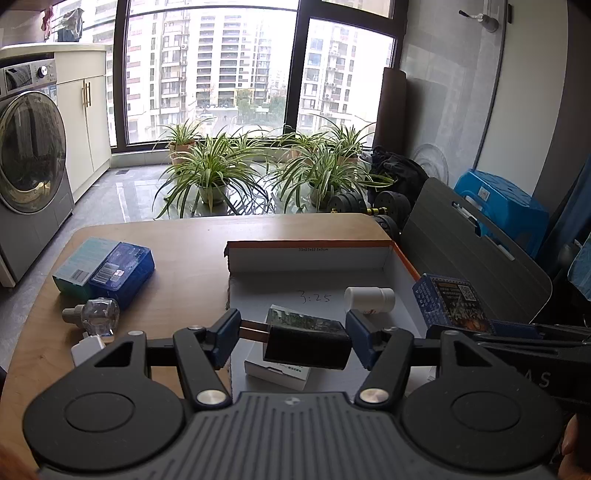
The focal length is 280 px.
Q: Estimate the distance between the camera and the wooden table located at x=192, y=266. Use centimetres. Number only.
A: 36.0
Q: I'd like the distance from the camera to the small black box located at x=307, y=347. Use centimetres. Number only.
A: 12.8
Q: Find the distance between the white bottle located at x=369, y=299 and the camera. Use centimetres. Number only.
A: 30.0
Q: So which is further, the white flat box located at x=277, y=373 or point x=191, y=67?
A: point x=191, y=67
